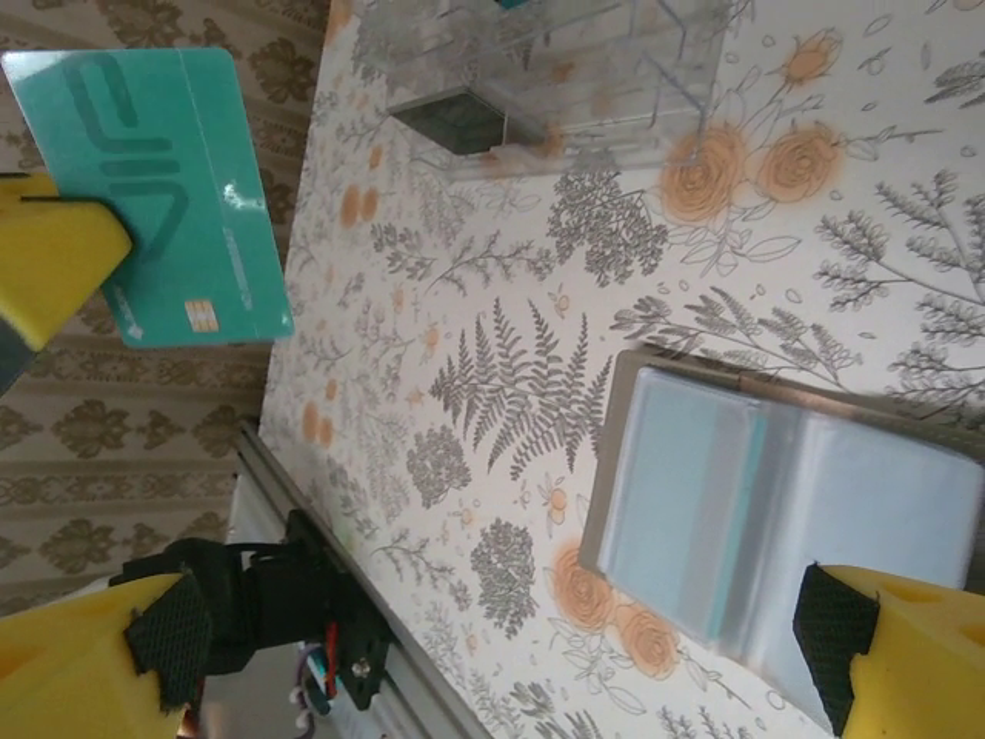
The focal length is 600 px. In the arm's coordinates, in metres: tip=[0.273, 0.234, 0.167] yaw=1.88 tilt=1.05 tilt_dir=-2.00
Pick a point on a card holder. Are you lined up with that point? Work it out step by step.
Card holder: pixel (785, 514)
Where the gripper would land if lowered vertically: (877, 535)
Offset right in the image: about -0.029 m
Offset up in the image: about 0.005 m
Image right, in the arm's axes = (cos(yaw), sin(yaw)) = (cos(1.88), sin(1.88)) = (-0.304, 0.953)
Image up, in the arm's axes = (-sin(yaw), cos(yaw)) = (-0.953, -0.304)
Move = offset right * image right + offset up * image up = -0.029 * (-0.304, 0.953) + 0.005 * (-0.953, -0.304) = (0.004, -0.029) m
Goal = tip + move = (0.273, 0.234) + (0.004, -0.029) = (0.277, 0.205) m
Distance to move = sqrt(0.004^2 + (-0.029)^2) = 0.029 m
Lined up (within 0.02 m)? 0.029 >= 0.02, so no
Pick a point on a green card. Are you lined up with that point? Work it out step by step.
Green card: pixel (170, 191)
Where the gripper would land if lowered vertically: (877, 535)
Offset right in the image: about -0.096 m
Offset up in the image: about 0.097 m
Image right, in the arm's axes = (cos(yaw), sin(yaw)) = (cos(1.88), sin(1.88)) = (-0.304, 0.953)
Image up, in the arm's axes = (-sin(yaw), cos(yaw)) = (-0.953, -0.304)
Move = offset right * image right + offset up * image up = -0.096 * (-0.304, 0.953) + 0.097 * (-0.953, -0.304) = (-0.063, -0.121) m
Goal = tip + move = (0.273, 0.234) + (-0.063, -0.121) = (0.210, 0.113) m
Distance to move = sqrt((-0.063)^2 + (-0.121)^2) = 0.136 m
Lined up (within 0.02 m)? 0.136 >= 0.02, so no
